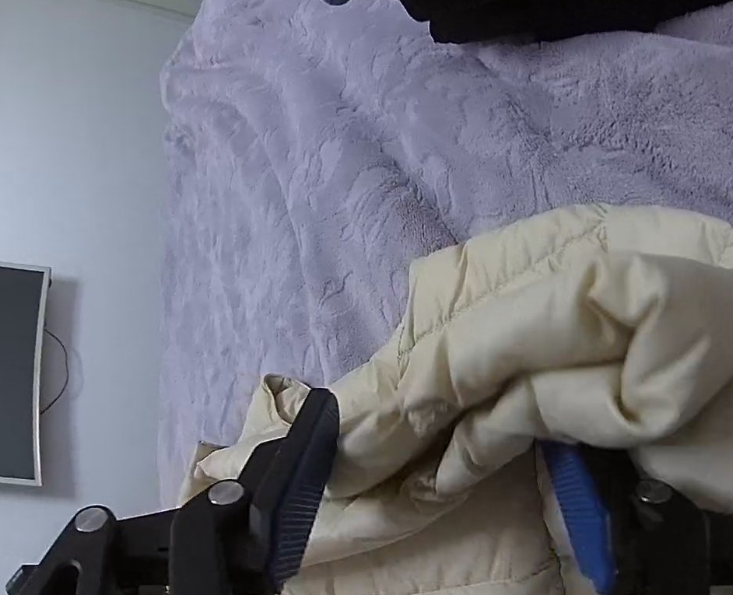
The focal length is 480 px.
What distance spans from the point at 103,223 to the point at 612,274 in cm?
168.0

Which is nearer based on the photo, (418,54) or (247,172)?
(418,54)

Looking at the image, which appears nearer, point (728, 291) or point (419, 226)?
point (728, 291)

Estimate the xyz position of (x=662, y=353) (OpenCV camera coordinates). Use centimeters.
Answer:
(4.6, 0.9, 6.3)

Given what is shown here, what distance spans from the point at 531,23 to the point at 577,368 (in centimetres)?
16.1

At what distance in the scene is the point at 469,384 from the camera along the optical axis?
0.087m

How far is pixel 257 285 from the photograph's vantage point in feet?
1.456

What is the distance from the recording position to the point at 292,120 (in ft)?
1.322

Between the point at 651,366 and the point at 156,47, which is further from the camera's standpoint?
the point at 156,47

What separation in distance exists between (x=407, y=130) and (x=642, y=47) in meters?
0.141

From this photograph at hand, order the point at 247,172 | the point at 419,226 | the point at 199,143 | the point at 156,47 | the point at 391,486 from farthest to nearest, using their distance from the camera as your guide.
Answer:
the point at 156,47 > the point at 199,143 > the point at 247,172 > the point at 419,226 > the point at 391,486

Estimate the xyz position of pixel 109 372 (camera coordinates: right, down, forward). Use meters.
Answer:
(-0.800, 0.234, 1.305)

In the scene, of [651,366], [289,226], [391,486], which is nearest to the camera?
[651,366]

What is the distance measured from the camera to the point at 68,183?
139.0cm

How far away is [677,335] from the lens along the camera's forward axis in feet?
0.204

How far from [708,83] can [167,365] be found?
0.865 meters

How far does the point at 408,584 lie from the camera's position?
0.447 ft

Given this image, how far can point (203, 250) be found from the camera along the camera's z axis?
66.6 centimetres

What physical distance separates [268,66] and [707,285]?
1.821 ft

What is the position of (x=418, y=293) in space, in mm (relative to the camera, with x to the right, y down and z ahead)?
(19, -1, 177)

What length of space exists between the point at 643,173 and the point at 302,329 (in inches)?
10.20

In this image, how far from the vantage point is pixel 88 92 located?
151.5 centimetres

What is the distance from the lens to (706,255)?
0.095 meters
